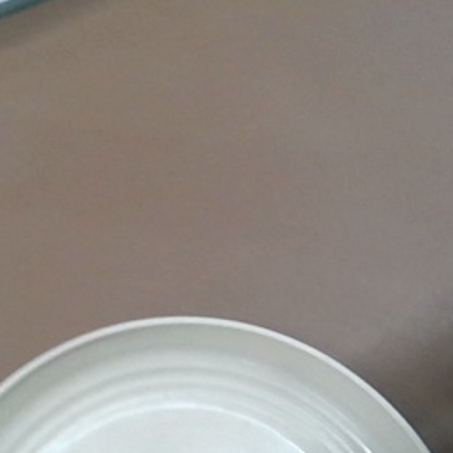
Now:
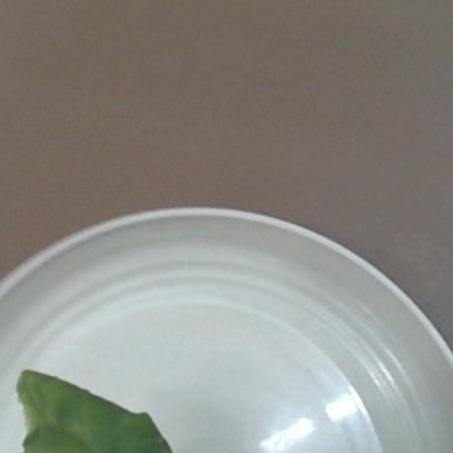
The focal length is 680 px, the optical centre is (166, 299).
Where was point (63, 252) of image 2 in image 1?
[37, 370]
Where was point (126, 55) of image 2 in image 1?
[76, 180]
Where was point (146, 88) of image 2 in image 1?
[97, 209]
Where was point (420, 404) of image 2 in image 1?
out of view
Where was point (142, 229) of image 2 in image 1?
[112, 342]
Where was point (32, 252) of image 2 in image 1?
[0, 373]
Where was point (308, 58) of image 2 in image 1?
[244, 175]
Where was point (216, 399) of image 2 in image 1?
out of view
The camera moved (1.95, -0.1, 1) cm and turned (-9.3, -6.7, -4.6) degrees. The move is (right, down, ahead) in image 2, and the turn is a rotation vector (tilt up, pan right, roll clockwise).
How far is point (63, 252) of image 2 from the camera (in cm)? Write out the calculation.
Match in image 1: (37, 370)
Lens distortion: small
Corrected for the turn = (37, 370) rotated by (9.3, 6.7, 4.6) degrees = (118, 252)
Shift in x = 118 − 63 = 55 px
Pixels from centre = 118 − 166 = -48 px
Depth = (focal length × move right − pixels from centre × move ahead) / shift = (680 × 1.95 − (-48) × 1) / 55 = (1326 − (-48)) / 55 = 1374 / 55 = 25.0 cm
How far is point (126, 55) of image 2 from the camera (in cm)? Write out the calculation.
Match in image 1: (76, 180)
Lens distortion: small
Corrected for the turn = (76, 180) rotated by (9.3, 6.7, 4.6) degrees = (169, 59)
Shift in x = 169 − 126 = 43 px
Pixels from centre = 169 − 166 = 3 px
Depth = (focal length × move right − pixels from centre × move ahead) / shift = (680 × 1.95 − 3 × 1) / 43 = (1326 − 3) / 43 = 1323 / 43 = 30.8 cm
